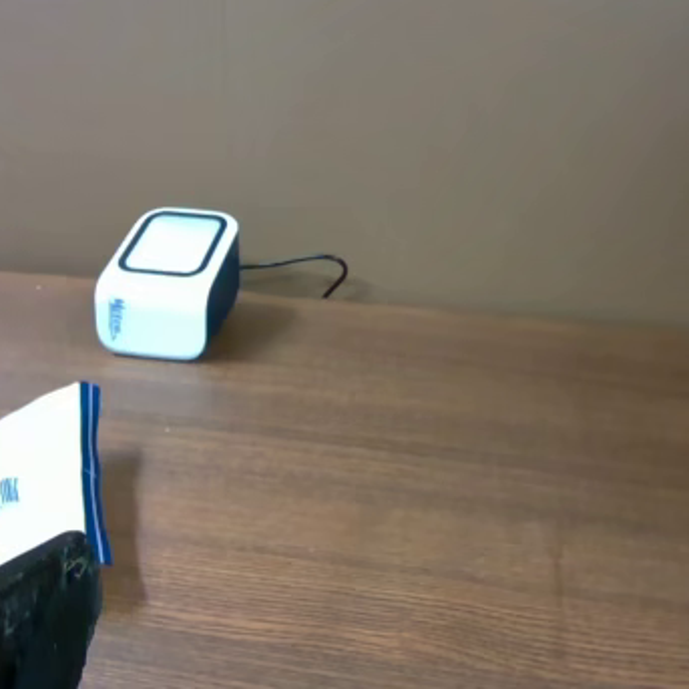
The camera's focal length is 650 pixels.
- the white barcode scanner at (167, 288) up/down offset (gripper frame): 10.8 cm down
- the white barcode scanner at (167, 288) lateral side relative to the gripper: left
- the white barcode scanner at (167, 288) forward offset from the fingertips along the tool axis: 38.6 cm
